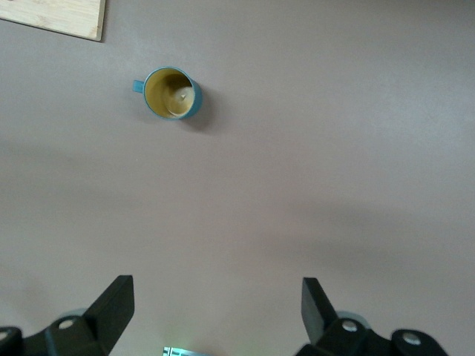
Input: If you push the cup seen at (x=172, y=94) sideways from its left side, as seen from the camera, does it move away from the gripper or toward the gripper?
Output: toward the gripper
Input: If a marble started at the handle seen at (x=137, y=84) and rolled straight toward the left edge of the photo, would it cross the photo's centre line?
Output: no
Input: Drag the handle seen at (x=137, y=84) horizontally toward the nearest side edge of the frame. Which of its sides is at the back, right or left?
Output: right
